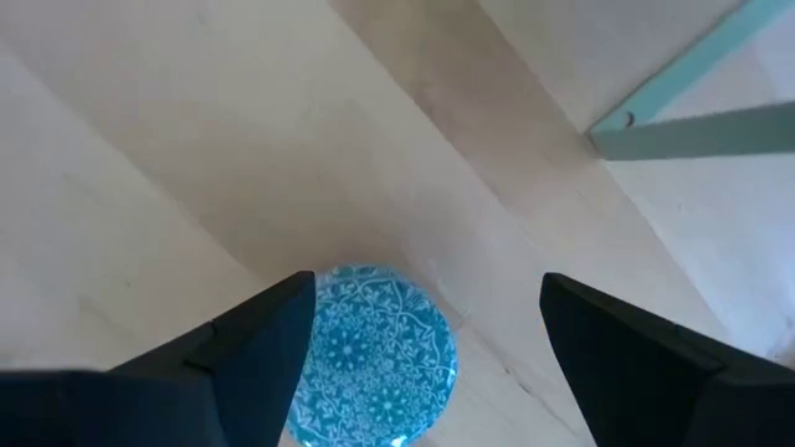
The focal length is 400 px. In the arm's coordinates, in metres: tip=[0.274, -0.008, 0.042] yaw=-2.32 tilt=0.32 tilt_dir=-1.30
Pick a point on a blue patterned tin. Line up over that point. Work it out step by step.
Blue patterned tin: pixel (378, 354)
Where the gripper would land: (398, 255)
Error right in the image ≈ -0.014 m
Error up in the image ≈ -0.020 m
Image right, in the arm's axes = (cos(yaw), sin(yaw)) = (cos(-2.32), sin(-2.32)) = (-0.681, -0.732)
Image up, in the arm's axes = (-sin(yaw), cos(yaw)) = (0.732, -0.681)
Move = error right * image right + error up * image up = -0.014 * (-0.681, -0.732) + (-0.020) * (0.732, -0.681) = (-0.005, 0.024) m
Goal = tip + move = (0.274, -0.008) + (-0.005, 0.024) = (0.269, 0.016) m
Distance to move = sqrt((-0.005)^2 + 0.024^2) = 0.025 m
Lined up already (within 0.02 m)? 0.025 >= 0.02, so no
